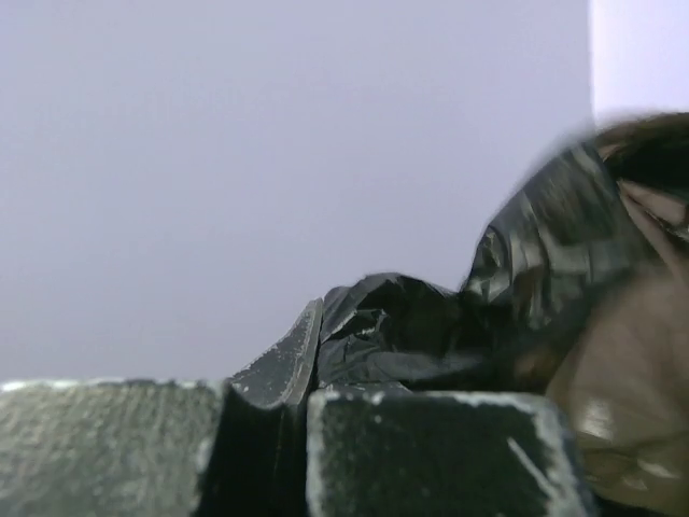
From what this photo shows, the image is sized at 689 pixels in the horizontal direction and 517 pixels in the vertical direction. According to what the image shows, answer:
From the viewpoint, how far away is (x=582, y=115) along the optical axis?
2.253ft

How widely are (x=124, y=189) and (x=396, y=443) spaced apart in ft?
1.64

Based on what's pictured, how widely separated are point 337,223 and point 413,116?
17.7cm

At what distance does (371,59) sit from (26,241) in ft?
1.45

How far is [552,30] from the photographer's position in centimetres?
60.6

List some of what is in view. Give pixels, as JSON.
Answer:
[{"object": "bag", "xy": [452, 323]}]

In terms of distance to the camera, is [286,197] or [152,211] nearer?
[152,211]

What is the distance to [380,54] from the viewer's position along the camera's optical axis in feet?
1.70

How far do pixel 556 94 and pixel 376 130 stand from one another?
1.045 feet

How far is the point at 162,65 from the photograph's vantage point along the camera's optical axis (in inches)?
17.00

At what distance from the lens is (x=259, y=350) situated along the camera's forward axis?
1.931ft

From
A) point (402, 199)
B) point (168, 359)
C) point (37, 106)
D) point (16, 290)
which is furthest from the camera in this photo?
point (402, 199)

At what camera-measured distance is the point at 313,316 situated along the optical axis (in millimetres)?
127

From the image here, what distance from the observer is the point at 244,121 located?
1.587 ft

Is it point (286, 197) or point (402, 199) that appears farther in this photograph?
point (402, 199)

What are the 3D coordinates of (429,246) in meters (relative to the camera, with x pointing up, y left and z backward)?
(0.023, -0.132, -0.648)

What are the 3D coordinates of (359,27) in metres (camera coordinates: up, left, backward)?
(0.278, -0.019, -0.498)

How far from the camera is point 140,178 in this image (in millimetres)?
460
